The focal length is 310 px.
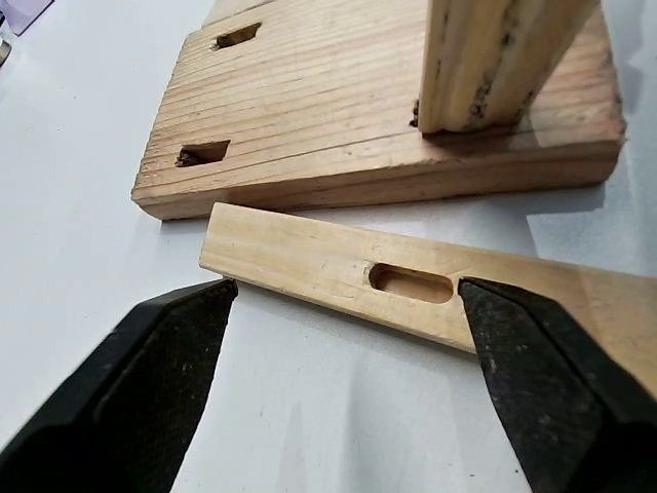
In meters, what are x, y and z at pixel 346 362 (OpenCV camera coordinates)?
(0.004, 0.043, 0.137)

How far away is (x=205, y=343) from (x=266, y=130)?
0.415 feet

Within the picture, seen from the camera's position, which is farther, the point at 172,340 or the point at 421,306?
the point at 421,306

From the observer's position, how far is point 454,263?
0.377 ft

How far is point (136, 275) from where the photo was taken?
210 mm

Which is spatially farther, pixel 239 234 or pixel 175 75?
pixel 175 75

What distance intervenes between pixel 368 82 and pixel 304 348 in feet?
0.429

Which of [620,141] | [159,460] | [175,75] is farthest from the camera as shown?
[175,75]

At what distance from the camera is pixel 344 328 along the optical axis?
0.142 meters

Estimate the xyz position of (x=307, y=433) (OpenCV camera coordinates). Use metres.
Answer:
(-0.012, 0.072, 0.132)

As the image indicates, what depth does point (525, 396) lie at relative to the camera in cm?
6.5

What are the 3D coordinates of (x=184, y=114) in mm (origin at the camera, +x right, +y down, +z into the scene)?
(-99, -98, 203)

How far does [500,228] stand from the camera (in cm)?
13.0

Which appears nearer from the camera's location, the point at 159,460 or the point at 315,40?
the point at 159,460

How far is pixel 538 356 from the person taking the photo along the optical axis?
61 mm

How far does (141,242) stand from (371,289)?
0.182m

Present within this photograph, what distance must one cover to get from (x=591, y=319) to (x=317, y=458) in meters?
0.111

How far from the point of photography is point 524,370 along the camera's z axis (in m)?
0.065

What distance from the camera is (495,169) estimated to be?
0.121 metres

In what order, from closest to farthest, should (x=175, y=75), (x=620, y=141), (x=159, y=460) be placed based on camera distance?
(x=159, y=460)
(x=620, y=141)
(x=175, y=75)

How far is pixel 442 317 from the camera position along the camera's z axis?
111 mm

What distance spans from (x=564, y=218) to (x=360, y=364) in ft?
0.329

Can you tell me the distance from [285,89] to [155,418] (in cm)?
16.8
